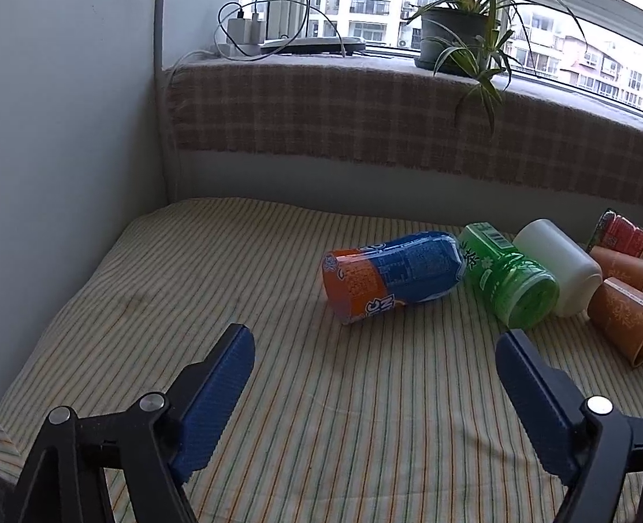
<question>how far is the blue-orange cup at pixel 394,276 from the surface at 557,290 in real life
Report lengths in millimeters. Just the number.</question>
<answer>159</answer>
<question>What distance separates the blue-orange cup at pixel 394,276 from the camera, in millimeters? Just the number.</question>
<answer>293</answer>
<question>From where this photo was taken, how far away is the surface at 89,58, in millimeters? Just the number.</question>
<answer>314</answer>
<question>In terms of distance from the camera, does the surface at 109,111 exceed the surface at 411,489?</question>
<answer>Yes.</answer>
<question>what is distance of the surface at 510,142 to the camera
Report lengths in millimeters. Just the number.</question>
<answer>428</answer>
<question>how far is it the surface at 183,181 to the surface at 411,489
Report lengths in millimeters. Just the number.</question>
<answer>541</answer>
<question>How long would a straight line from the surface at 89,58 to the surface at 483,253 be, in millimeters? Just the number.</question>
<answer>509</answer>
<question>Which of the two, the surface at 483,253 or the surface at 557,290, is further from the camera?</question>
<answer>surface at 483,253</answer>
